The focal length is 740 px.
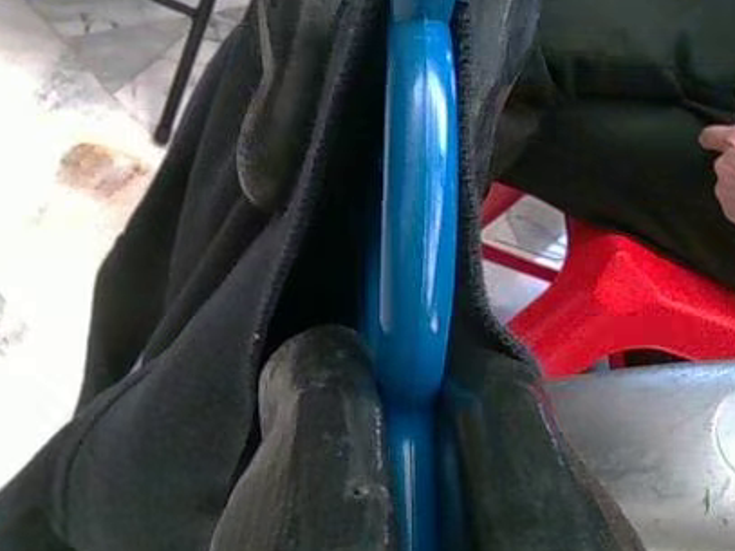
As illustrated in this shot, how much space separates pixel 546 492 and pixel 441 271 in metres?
0.03

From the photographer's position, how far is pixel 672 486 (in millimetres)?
288

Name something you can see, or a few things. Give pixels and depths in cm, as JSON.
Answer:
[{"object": "red stool", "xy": [632, 308], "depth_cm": 70.6}]

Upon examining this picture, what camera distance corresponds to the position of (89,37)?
43.68 inches

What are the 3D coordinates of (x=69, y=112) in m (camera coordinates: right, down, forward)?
(-0.419, -0.229, 1.017)

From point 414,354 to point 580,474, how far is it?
21 mm

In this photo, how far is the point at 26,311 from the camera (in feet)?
2.76

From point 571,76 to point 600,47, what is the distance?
0.04 meters

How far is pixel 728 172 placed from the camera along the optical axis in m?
0.61

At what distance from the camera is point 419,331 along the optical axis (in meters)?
0.08

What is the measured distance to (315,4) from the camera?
0.419 feet

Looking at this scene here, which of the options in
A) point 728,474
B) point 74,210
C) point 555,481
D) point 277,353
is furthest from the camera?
point 74,210

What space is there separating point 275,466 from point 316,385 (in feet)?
0.04

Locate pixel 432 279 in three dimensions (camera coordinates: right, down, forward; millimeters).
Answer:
(7, 0, 79)

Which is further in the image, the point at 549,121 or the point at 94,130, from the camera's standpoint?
the point at 94,130

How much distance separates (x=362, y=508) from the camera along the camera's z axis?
0.06 m

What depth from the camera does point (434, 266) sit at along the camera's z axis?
79 millimetres

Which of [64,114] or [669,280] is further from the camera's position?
[64,114]
